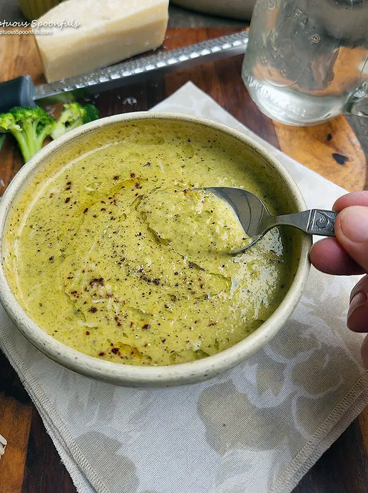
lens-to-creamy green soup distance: 351 millimeters
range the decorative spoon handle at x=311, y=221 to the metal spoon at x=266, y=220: 25 millimeters
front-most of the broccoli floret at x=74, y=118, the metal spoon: The metal spoon
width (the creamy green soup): 137 millimeters
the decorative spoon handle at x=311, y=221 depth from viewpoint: 332 millimeters
